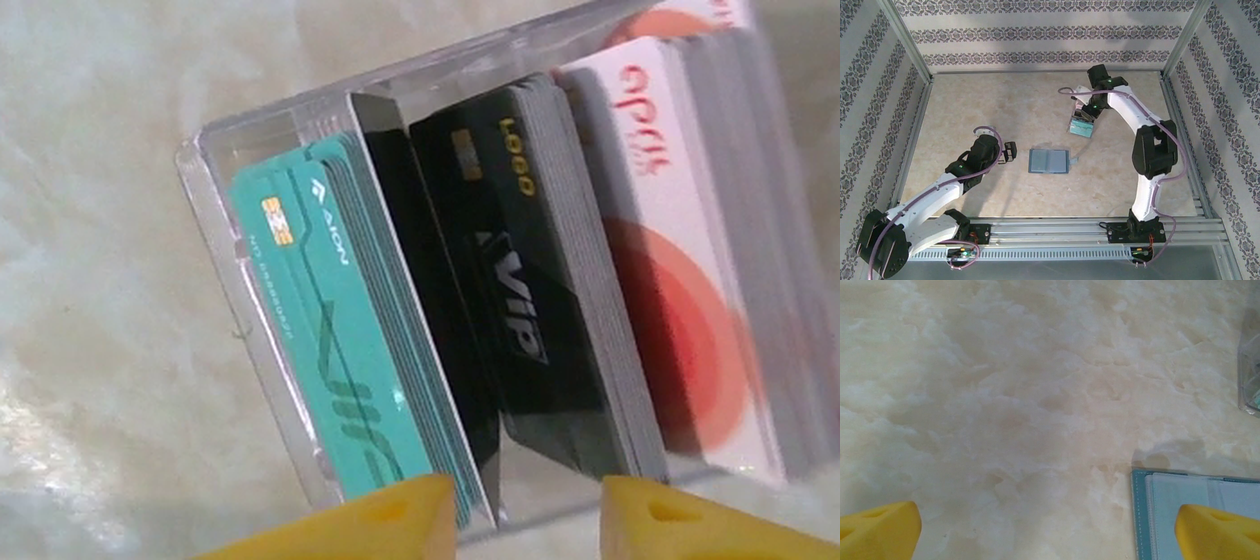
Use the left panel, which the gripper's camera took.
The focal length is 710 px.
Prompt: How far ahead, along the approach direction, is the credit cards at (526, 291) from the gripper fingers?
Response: 6.0 cm

